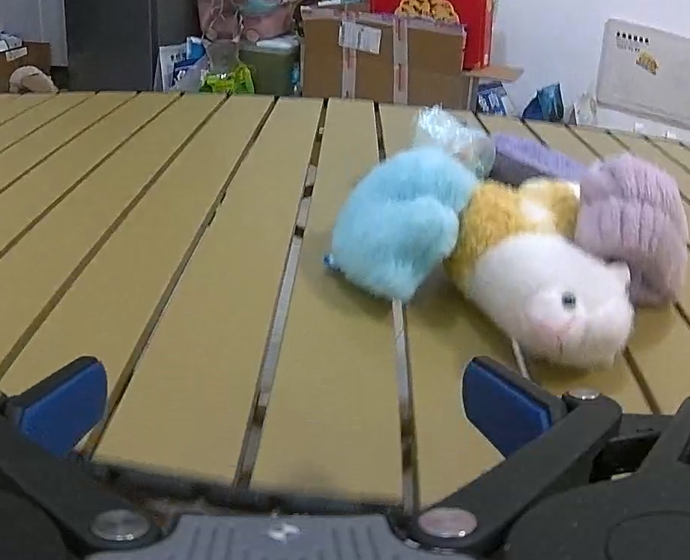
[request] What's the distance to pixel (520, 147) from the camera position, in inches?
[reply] 17.4
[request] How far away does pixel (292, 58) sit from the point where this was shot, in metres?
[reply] 1.983
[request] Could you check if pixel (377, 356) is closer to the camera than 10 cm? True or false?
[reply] false
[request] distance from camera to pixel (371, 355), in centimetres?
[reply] 25.6
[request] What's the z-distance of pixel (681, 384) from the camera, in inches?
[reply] 9.6
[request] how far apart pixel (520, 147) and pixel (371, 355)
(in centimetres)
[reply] 27.0
